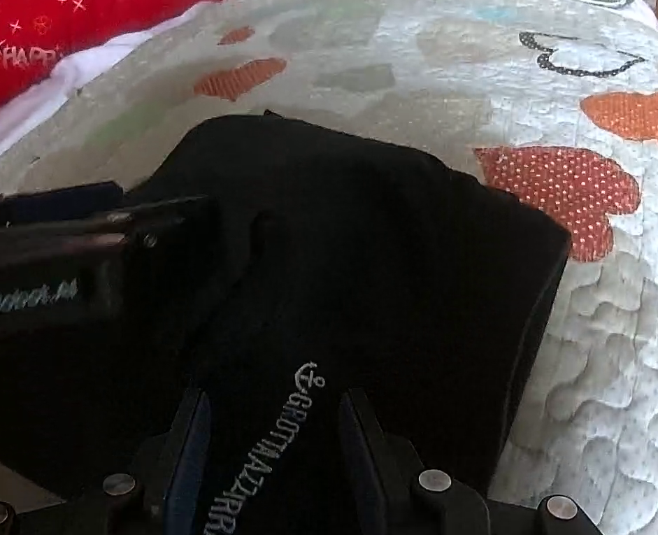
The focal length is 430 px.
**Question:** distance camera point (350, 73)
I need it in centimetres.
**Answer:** Somewhere near 33.7 cm.

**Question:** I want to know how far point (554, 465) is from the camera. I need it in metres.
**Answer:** That's 0.121 m.

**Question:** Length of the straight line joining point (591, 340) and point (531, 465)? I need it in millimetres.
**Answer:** Roughly 58 mm in a straight line.

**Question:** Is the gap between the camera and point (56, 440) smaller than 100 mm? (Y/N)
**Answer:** N

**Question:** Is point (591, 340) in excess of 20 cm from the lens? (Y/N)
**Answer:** N

